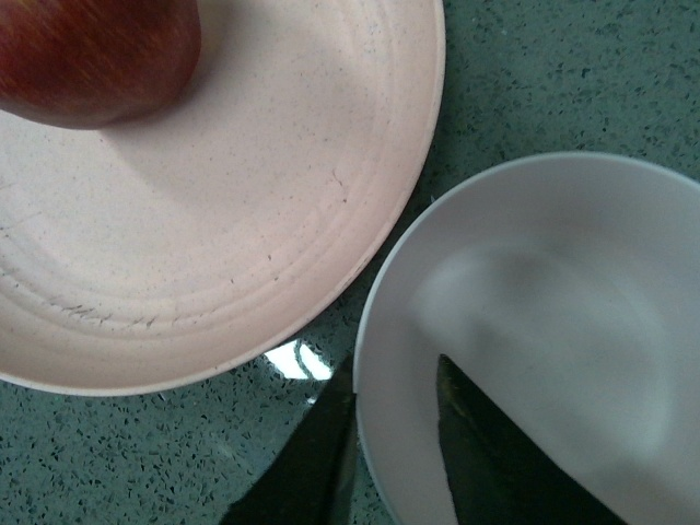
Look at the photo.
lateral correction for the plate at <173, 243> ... left
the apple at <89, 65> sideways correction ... left 8 cm
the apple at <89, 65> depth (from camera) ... 11 cm
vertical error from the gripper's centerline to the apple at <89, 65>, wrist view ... up 6 cm
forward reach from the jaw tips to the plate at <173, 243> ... 7 cm
